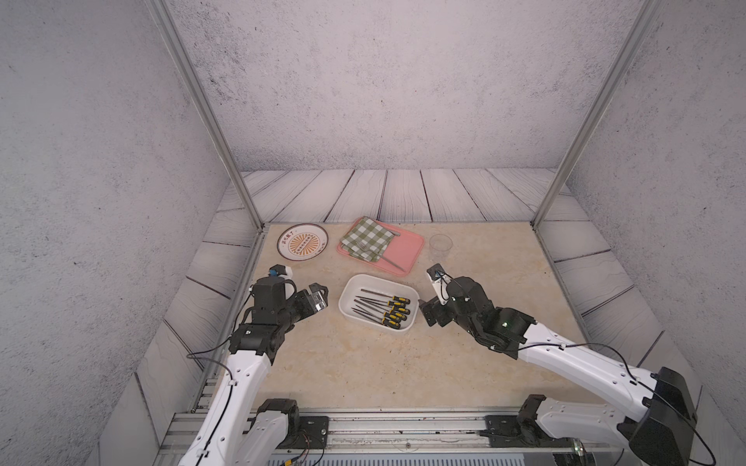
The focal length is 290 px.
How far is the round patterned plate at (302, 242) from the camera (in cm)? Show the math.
Real span ≈ 20.2 cm
Edge pixels: (277, 242), (328, 242)
Span in pixels = 328 - 277 = 51 px
Depth = focal length * real span / span in pixels = 290 * 20.2 / 51 = 114.9 cm
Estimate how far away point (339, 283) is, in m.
1.05
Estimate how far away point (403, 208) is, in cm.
121.6
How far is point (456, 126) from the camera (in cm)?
95.9
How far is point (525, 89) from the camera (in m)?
0.87
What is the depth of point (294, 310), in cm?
67.3
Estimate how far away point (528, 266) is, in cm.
109.3
